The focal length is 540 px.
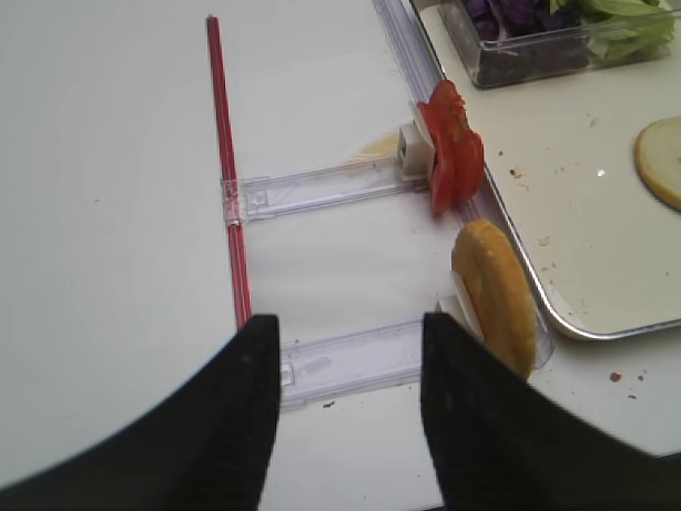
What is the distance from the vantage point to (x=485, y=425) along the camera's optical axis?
0.247 ft

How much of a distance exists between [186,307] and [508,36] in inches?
13.07

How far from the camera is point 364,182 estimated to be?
409 millimetres

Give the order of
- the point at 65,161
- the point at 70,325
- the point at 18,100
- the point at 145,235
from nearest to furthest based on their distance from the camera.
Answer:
the point at 70,325
the point at 145,235
the point at 65,161
the point at 18,100

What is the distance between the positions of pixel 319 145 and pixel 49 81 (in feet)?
0.844

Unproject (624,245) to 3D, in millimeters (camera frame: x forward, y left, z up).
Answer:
(369, -193, 7)

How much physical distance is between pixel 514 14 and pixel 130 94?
1.093 feet

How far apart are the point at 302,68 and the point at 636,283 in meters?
0.316

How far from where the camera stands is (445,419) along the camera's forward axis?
0.099 metres

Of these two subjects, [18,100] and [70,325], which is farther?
[18,100]

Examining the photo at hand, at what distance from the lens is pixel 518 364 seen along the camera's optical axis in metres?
0.263

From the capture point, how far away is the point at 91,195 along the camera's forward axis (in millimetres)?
416

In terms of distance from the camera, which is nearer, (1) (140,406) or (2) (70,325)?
(1) (140,406)

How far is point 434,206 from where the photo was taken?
1.205 ft

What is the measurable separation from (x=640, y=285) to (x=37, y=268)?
0.408m

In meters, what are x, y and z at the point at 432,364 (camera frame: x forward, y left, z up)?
(0.106, -0.018, -0.021)

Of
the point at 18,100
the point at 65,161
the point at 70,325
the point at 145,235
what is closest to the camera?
the point at 70,325

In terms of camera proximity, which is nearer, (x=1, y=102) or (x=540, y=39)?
(x=540, y=39)

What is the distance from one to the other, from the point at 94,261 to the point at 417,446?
0.251 metres

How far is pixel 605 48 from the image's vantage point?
17.20 inches

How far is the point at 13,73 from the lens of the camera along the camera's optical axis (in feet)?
1.610

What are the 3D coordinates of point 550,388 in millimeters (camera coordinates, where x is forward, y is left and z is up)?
(328, -125, -79)

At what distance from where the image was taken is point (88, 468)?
64 mm
